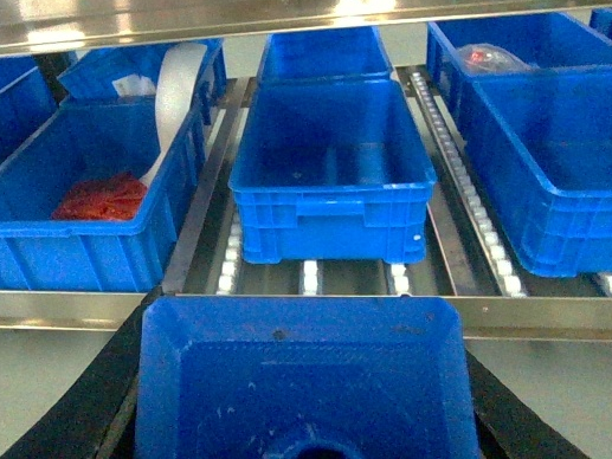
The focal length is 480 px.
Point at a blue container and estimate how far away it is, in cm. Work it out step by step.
Position in the image: (279, 376)
Edge pixels: (140, 377), (468, 377)
Span in pixels = 468 - 140 = 328 px
Actual span ≈ 4.4 cm
Depth = focal length × actual span / span in pixels = 480 × 4.4 / 328 = 6.4 cm
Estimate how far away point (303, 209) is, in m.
0.75
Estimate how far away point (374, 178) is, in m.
1.02
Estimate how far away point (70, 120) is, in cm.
116.7
